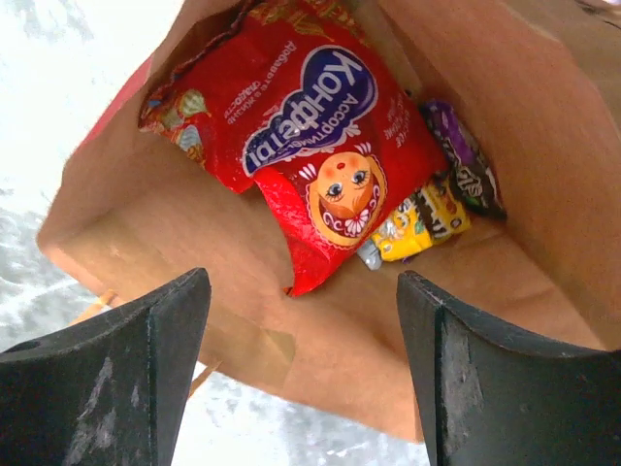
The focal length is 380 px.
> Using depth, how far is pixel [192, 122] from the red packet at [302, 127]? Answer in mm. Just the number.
73
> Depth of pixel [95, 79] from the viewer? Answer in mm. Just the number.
305
